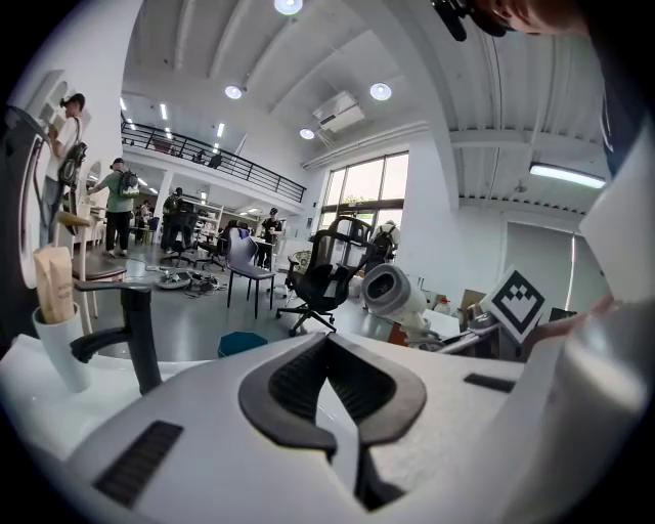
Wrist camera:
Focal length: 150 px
Q: Give me the depth of the spot at (438, 212). (in metres) Round it.
A: 3.1m
Q: Which is further off, the spot at (385, 177) or the hair dryer seen at (392, 292)?
A: The spot at (385, 177)
Q: Under 3m from the camera, the spot at (232, 310)? True or false?
A: True
Q: In terms of distance to the camera, which is greater: the spot at (221, 321) or the spot at (381, 132)?
A: The spot at (381, 132)
Q: Looking at this photo, what's the depth of the spot at (456, 193)? (in metres) Round it.
A: 2.2m
